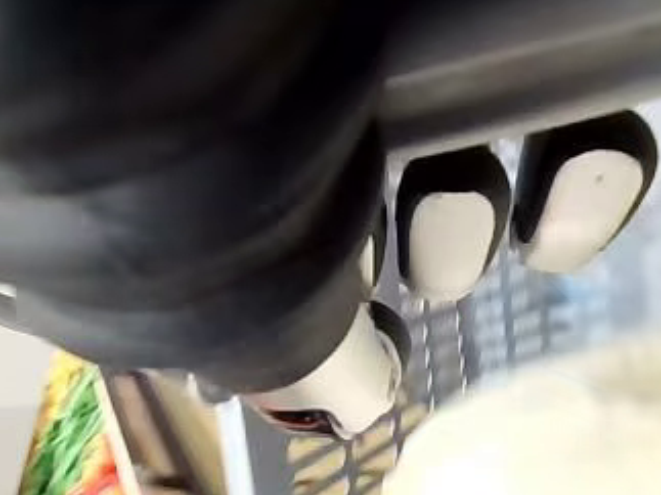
**Question:** Tell me the distance between the camera and pixel <465, 324>. In centimetres, please.
**Answer:** ~33.4 cm.

**Question:** What's the camera depth reading for pixel <105, 164>? In centimetres, please.
**Answer:** ~4.9 cm.

**Question:** So how far away from us is pixel <588, 199> in this picture? In centimetres, please.
**Answer:** ~9.8 cm.

**Question:** Please tell me the depth of pixel <590, 203> as seen from the camera. In centimetres, please.
**Answer:** ~9.8 cm.

**Question:** Distance of pixel <449, 9> from the lens? In centimetres, please.
**Answer:** ~6.5 cm.

**Question:** How much distance separates the camera from pixel <150, 348>? In centimetres, please.
**Answer:** ~6.8 cm.

**Question:** Given 4 cm, is pixel <438, 25> nearer the camera than that?
**Answer:** No.

